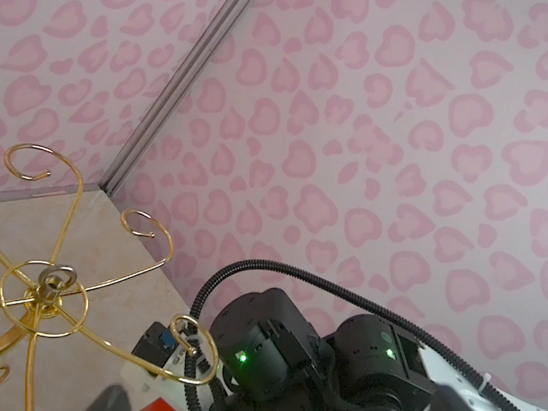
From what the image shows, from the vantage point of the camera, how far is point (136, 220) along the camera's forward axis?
100.9 centimetres

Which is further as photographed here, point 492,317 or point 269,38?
point 269,38

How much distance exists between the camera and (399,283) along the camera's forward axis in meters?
0.806

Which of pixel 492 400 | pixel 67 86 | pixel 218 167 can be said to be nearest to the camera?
pixel 492 400

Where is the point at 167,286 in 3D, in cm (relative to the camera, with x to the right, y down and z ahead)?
(-21.7, 14.9, 89.3)

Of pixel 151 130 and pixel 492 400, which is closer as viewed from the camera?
pixel 492 400

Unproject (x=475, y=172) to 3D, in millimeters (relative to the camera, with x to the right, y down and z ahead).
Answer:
(345, -55, 739)

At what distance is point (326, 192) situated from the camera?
83.9 centimetres

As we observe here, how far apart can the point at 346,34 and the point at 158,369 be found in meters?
0.632

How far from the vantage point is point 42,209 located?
79.7cm

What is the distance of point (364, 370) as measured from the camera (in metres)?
0.351

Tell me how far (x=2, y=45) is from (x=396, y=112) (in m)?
0.627

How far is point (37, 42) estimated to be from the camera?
0.609 m

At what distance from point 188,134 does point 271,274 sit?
331mm

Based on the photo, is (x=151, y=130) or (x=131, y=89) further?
(x=151, y=130)

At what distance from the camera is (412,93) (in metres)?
0.760

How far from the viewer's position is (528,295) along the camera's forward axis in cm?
72.8

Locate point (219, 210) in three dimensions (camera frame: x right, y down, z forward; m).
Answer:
(-0.117, 0.007, 0.928)

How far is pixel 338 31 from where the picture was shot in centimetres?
79.2

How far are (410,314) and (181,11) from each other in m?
0.663

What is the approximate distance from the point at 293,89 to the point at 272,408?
1.948 feet

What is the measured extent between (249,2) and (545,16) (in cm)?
52.5

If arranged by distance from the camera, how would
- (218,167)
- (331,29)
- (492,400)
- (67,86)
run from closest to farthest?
(492,400) < (67,86) < (331,29) < (218,167)
